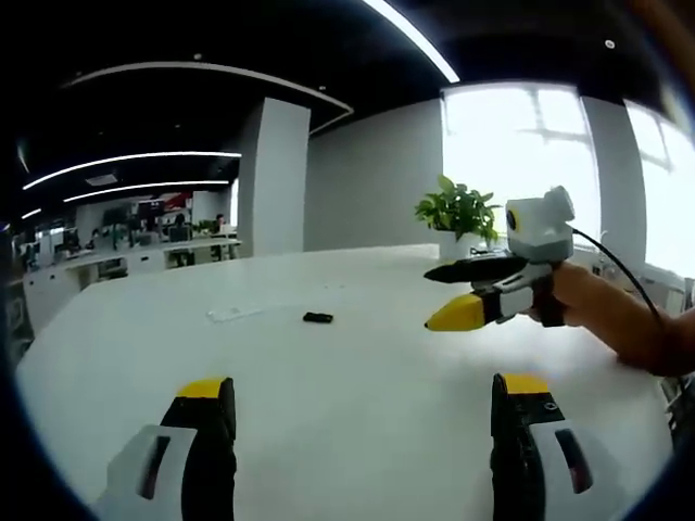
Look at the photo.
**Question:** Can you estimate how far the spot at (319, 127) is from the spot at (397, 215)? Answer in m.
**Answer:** 2.02

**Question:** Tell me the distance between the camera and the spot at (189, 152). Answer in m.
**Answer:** 3.34

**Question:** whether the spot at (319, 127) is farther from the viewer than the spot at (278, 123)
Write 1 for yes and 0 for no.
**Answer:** 1

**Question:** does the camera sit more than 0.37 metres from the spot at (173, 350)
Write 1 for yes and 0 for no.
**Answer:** 0

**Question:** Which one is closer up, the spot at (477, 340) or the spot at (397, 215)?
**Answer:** spot at (477, 340)

